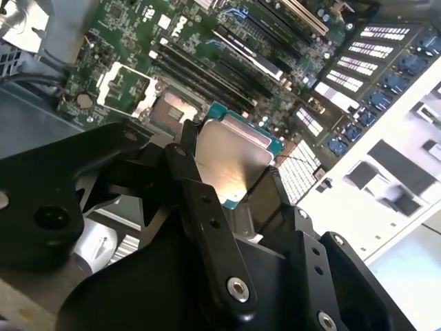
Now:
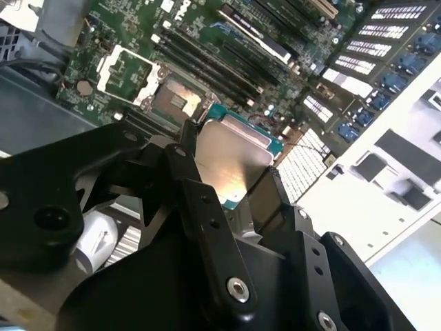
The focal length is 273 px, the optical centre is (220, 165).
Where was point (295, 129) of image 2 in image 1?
[288, 140]
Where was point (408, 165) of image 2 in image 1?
[398, 175]
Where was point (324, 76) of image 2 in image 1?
[316, 89]
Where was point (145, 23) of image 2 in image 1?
[143, 40]
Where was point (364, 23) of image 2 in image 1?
[353, 39]
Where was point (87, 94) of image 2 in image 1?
[87, 106]
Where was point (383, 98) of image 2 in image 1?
[370, 115]
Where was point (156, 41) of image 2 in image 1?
[154, 56]
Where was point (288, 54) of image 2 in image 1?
[280, 72]
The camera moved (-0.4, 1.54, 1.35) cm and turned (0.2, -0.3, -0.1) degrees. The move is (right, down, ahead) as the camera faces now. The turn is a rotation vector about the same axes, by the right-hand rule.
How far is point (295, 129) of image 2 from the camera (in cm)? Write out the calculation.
Same point in image 1: (288, 140)
Lens distortion: small
Corrected for the turn = (288, 140) rotated by (-0.2, 0.3, 0.1) degrees = (290, 141)
Shift in y = 141 - 129 = 12 px
Pixels from centre = 141 - 165 = -24 px
Depth = (focal length * move down - pixels from centre * move ahead) / shift = (273 * 1.54 - (-24) * 1.35) / 12 = (420.42 - (-32.4)) / 12 = 452.82 / 12 = 37.7 cm
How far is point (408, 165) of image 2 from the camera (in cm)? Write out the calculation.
Same point in image 1: (398, 175)
Lens distortion: small
Corrected for the turn = (398, 175) rotated by (-0.2, 0.3, 0.1) degrees = (400, 176)
Shift in y = 176 - 165 = 11 px
Pixels from centre = 176 - 165 = 11 px
Depth = (focal length * move down - pixels from centre * move ahead) / shift = (273 * 1.54 - 11 * 1.35) / 11 = (420.42 - 14.85) / 11 = 405.57 / 11 = 36.9 cm
